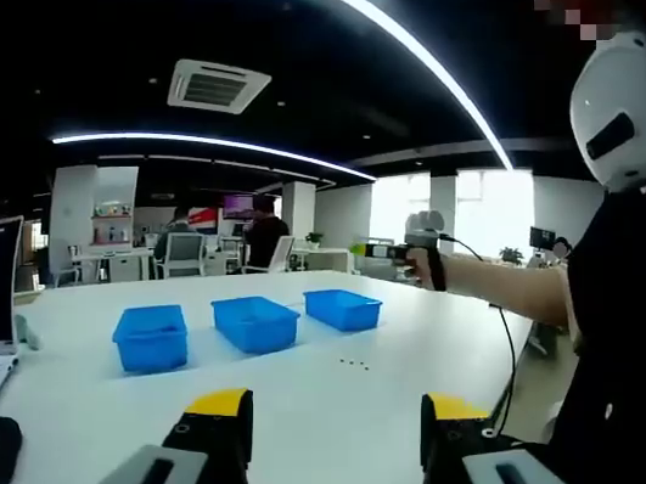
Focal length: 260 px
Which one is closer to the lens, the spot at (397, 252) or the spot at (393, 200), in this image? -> the spot at (397, 252)
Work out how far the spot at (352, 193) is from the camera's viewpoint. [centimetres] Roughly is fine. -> about 493 centimetres
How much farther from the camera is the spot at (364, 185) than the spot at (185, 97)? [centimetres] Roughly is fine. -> about 273 centimetres
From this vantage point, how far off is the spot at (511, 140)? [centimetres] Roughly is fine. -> about 265 centimetres
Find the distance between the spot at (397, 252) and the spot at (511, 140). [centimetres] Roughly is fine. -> about 361 centimetres
